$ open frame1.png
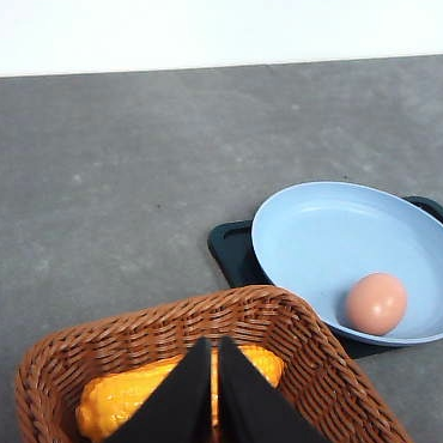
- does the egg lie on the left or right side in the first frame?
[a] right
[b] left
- a
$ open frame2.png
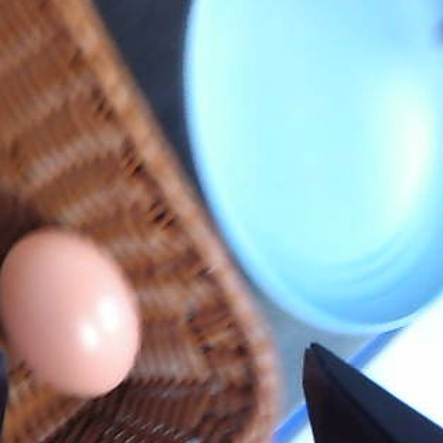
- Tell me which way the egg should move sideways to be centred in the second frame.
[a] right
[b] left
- a
